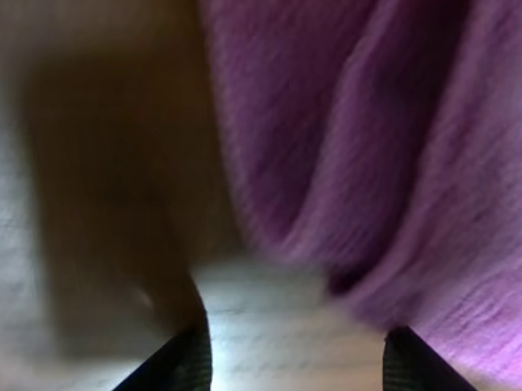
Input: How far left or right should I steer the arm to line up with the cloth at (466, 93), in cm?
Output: right: 3.6 centimeters
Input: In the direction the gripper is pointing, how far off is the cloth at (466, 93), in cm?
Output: 1.8 centimeters
